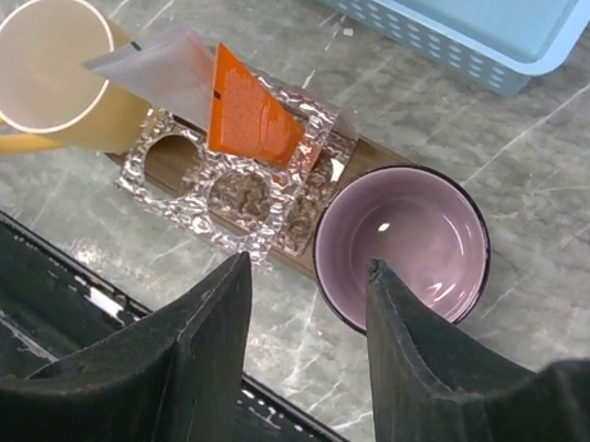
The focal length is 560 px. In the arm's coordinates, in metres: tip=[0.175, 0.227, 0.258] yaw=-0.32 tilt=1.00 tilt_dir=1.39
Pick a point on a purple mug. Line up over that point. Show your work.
Purple mug: pixel (402, 219)
Spot straight below the gripper: (396, 266)
Error right in the picture: about 0.010 m
Error up in the picture: about 0.028 m
Picture right, in the arm's axes = (cos(yaw), sin(yaw)) = (cos(-0.32), sin(-0.32)) = (0.949, -0.315)
Picture up, in the arm's axes = (-sin(yaw), cos(yaw)) = (0.315, 0.949)
Move = error right * picture right + error up * picture up = 0.010 * (0.949, -0.315) + 0.028 * (0.315, 0.949) = (0.018, 0.023) m
Target = tip + move = (0.175, 0.227) + (0.018, 0.023) = (0.193, 0.250) m
Length of the move = sqrt(0.018^2 + 0.023^2) = 0.029 m
Lined up before moving (within 0.02 m)? 0.029 >= 0.02, so no
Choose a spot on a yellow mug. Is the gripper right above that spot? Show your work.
Yellow mug: pixel (35, 86)
Spot straight below the gripper: (396, 266)
Error right in the picture: about -0.209 m
Error up in the picture: about 0.108 m
Picture right, in the arm's axes = (cos(yaw), sin(yaw)) = (cos(-0.32), sin(-0.32)) = (0.949, -0.315)
Picture up, in the arm's axes = (-sin(yaw), cos(yaw)) = (0.315, 0.949)
Move = error right * picture right + error up * picture up = -0.209 * (0.949, -0.315) + 0.108 * (0.315, 0.949) = (-0.164, 0.168) m
Target = tip + move = (0.175, 0.227) + (-0.164, 0.168) = (0.011, 0.395) m
Length of the move = sqrt((-0.164)^2 + 0.168^2) = 0.235 m
Lined up (within 0.02 m)? 0.235 >= 0.02, so no
